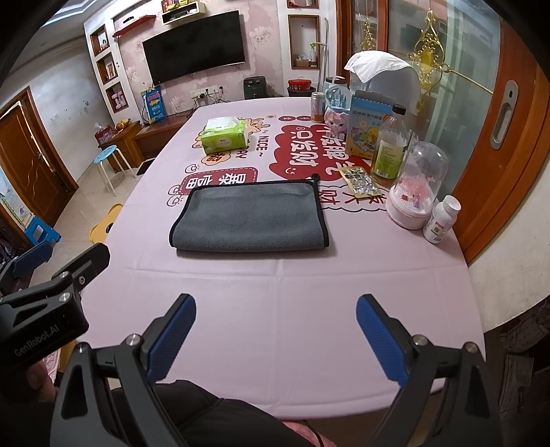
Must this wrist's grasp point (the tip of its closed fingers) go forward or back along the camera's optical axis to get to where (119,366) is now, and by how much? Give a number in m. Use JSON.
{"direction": "back", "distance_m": 0.079}

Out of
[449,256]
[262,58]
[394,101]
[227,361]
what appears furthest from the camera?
[262,58]

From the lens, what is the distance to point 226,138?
56.4cm

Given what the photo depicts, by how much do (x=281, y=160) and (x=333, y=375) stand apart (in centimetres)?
51.1

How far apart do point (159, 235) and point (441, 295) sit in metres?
0.60

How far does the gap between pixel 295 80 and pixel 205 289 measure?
200.2 cm

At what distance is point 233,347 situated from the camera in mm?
281

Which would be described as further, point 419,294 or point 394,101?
point 394,101

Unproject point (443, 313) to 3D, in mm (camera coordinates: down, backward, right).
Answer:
(139, -271, 300)

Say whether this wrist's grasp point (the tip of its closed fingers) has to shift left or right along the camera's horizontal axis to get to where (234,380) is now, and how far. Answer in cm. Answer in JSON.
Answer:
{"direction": "left", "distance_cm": 6.2}

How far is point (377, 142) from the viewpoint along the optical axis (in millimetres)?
410

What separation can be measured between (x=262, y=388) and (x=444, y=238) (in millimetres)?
467

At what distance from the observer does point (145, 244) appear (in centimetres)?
41.0

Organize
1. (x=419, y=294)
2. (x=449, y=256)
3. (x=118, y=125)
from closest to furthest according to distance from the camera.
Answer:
(x=419, y=294) < (x=449, y=256) < (x=118, y=125)

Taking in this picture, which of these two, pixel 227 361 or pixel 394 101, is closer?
pixel 227 361

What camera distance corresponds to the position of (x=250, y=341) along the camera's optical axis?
0.29 m

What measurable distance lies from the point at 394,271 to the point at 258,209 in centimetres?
29.2

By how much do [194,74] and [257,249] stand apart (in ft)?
7.89

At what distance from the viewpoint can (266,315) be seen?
0.31 m

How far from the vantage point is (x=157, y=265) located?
0.38 meters

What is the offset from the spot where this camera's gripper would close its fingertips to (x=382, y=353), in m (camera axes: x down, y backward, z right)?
(0.017, 0.052, 0.047)

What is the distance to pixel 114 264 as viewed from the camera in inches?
15.08

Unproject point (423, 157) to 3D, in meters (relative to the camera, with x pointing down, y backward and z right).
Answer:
(-0.142, -0.290, 0.263)

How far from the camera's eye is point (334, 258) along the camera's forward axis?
14.18 inches

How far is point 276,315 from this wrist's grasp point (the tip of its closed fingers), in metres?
0.20

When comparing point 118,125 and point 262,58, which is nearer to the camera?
point 262,58

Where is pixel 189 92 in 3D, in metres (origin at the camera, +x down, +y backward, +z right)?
(-1.657, -1.853, -1.001)
